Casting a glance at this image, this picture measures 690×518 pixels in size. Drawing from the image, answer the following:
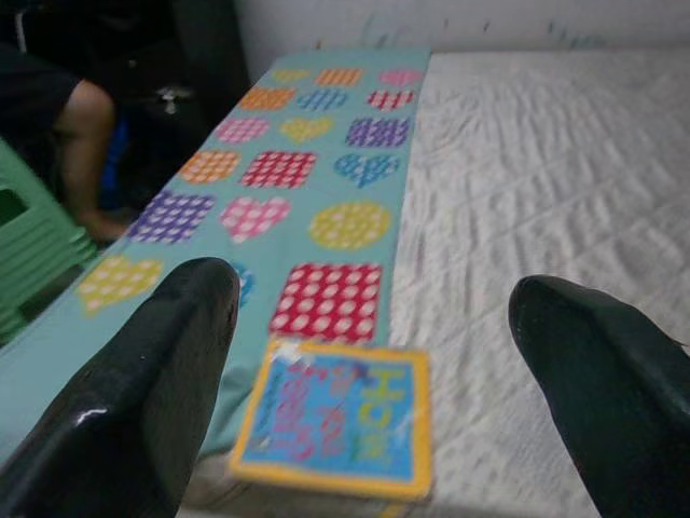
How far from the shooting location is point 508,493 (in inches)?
15.64

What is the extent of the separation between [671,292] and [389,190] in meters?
0.449

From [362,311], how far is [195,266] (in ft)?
1.625

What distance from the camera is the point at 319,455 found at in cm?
43.0

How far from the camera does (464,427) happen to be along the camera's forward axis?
0.449 meters

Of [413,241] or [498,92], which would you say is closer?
[413,241]

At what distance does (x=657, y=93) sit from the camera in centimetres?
102.3

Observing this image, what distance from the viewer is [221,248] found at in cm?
71.4

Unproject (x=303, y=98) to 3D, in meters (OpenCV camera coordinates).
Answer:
(-0.115, -0.422, 1.151)

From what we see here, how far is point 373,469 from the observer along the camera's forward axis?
0.416 meters

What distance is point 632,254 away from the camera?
0.616 meters

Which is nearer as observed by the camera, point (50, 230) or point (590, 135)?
point (590, 135)

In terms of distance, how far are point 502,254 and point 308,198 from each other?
13.98 inches

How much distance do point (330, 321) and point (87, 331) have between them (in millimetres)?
339

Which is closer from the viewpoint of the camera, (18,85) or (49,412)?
(49,412)

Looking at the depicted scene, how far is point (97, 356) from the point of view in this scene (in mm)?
64

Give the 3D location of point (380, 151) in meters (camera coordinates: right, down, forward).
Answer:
(0.069, -0.225, 0.915)
